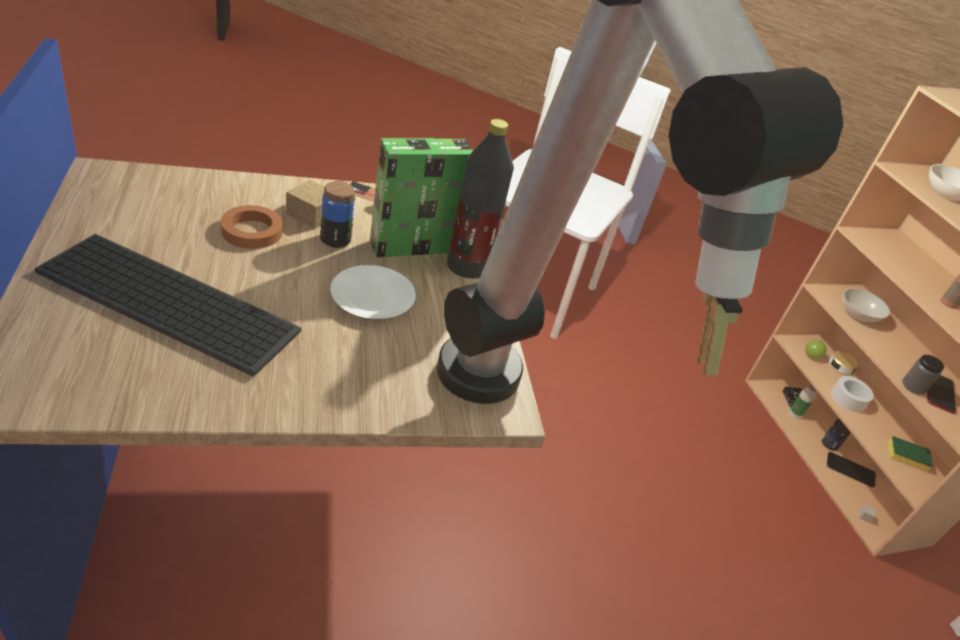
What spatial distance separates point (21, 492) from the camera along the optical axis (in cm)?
131.4

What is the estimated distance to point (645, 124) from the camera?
100.60 inches

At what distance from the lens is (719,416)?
2563mm

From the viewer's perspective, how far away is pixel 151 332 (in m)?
1.19

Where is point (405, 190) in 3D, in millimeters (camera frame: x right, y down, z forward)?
(-138, -240, 1376)

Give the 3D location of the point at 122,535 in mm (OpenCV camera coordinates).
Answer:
(-880, 530, 1827)

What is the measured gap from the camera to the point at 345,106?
150.27 inches

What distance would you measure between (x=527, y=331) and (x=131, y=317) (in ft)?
2.10

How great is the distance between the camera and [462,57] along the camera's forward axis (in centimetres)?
425.3

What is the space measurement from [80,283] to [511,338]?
717mm

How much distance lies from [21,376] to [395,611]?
3.508ft

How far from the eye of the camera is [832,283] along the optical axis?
8.123 ft

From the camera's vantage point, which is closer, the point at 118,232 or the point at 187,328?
the point at 187,328

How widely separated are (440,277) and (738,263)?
0.78m

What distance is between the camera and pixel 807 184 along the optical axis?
3691 mm

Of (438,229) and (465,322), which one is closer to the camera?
(465,322)

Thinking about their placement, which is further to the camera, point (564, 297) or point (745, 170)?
point (564, 297)

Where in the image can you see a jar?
(337,214)
